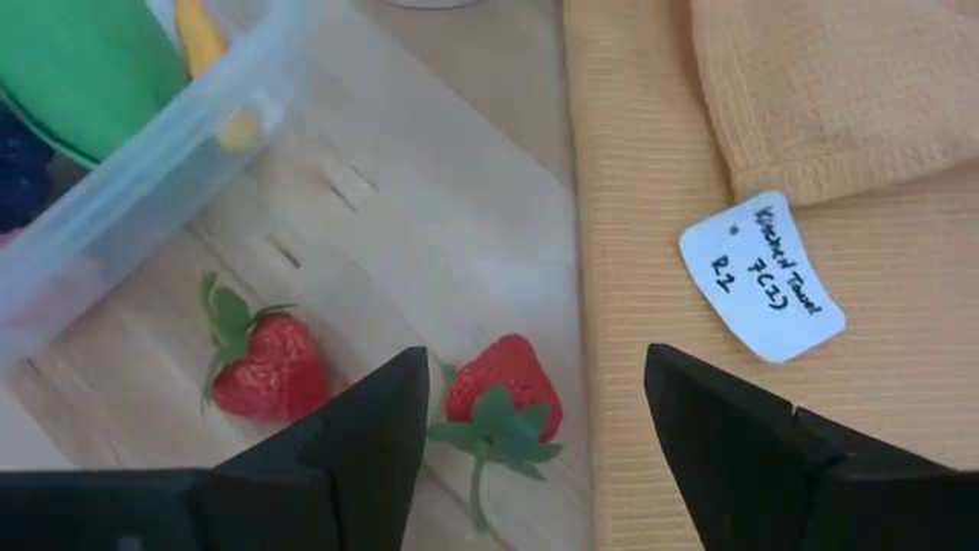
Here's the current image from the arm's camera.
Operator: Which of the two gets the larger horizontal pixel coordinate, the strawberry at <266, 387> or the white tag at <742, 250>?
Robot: the white tag
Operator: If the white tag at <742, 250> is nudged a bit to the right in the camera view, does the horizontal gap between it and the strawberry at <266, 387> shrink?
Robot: no
